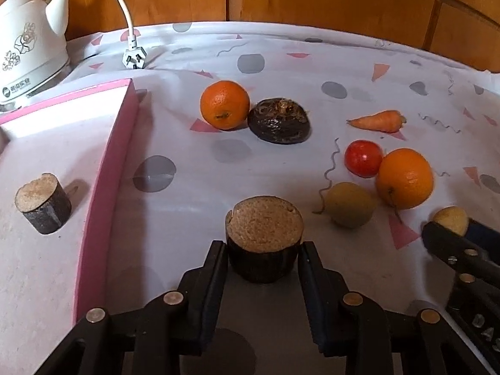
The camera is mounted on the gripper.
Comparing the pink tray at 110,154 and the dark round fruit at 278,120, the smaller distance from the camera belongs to the pink tray.
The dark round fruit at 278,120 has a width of 4.8 centimetres.
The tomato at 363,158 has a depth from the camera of 17.1 centimetres.
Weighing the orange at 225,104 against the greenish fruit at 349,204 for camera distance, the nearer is the greenish fruit.
